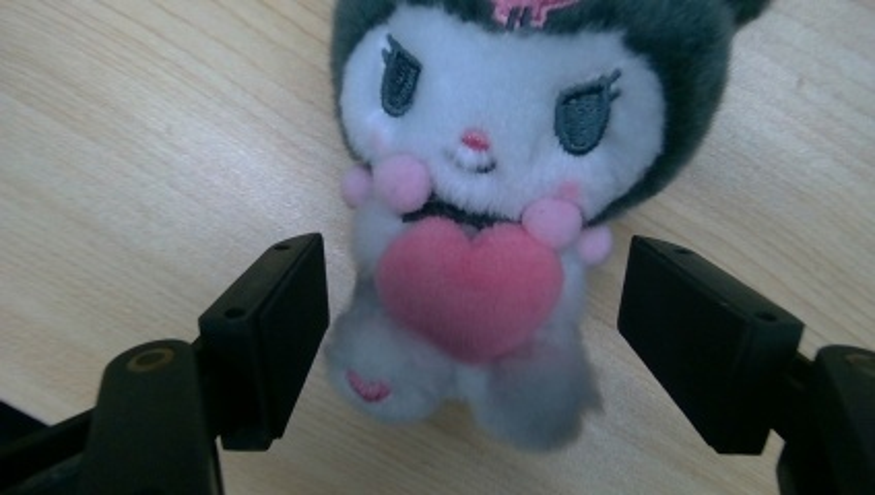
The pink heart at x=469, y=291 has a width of 2.8 cm.
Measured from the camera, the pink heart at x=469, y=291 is 7.3 cm away.
